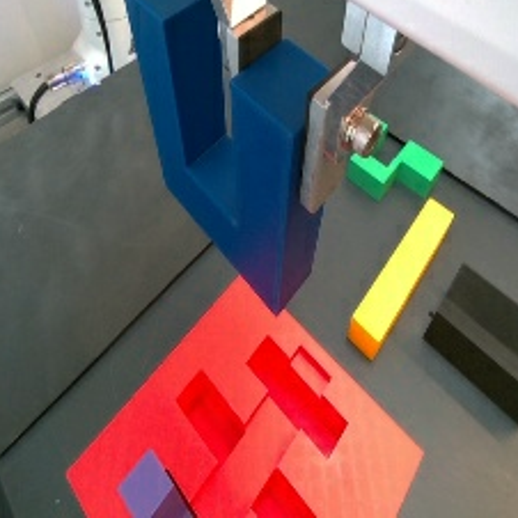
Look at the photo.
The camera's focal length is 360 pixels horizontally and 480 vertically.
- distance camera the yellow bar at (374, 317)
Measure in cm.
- 41.5 cm
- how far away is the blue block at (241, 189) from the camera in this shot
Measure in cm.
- 16.4 cm
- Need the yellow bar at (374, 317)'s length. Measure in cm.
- 20.1 cm
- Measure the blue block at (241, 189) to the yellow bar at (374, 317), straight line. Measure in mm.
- 302 mm
